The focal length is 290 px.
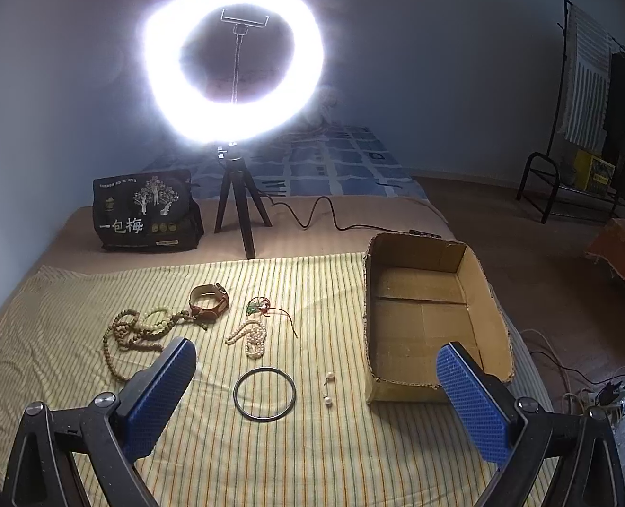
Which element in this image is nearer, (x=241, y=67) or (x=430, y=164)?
(x=241, y=67)

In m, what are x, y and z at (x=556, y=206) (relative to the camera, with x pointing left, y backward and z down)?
(-1.808, -1.581, -0.351)

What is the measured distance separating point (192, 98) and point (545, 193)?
2.412 m

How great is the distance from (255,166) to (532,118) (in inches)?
78.01

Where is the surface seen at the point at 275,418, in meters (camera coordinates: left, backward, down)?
(0.040, -0.275, 0.177)

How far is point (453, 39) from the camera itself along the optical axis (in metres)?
1.266

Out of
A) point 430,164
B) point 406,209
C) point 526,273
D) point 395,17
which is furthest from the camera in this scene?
point 430,164

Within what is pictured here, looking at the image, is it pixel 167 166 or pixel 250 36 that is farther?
pixel 167 166

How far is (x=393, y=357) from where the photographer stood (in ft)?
1.100

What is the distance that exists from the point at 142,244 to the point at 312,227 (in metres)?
0.352

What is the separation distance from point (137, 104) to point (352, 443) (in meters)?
1.248

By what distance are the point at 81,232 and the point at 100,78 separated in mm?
524

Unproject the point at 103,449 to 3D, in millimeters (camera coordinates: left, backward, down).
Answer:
(48, -42, 45)

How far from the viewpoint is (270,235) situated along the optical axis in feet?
1.888

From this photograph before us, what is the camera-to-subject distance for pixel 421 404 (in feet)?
0.938

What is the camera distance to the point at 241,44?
34.7 cm

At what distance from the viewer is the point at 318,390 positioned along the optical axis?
0.309 m

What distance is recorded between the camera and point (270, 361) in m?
0.338

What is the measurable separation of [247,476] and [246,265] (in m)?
0.338

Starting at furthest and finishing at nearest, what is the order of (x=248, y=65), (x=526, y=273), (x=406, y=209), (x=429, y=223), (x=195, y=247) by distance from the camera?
(x=526, y=273)
(x=406, y=209)
(x=429, y=223)
(x=195, y=247)
(x=248, y=65)

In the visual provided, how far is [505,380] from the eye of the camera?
0.799 ft

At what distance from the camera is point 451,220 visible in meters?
1.331

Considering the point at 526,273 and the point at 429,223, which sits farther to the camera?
the point at 526,273
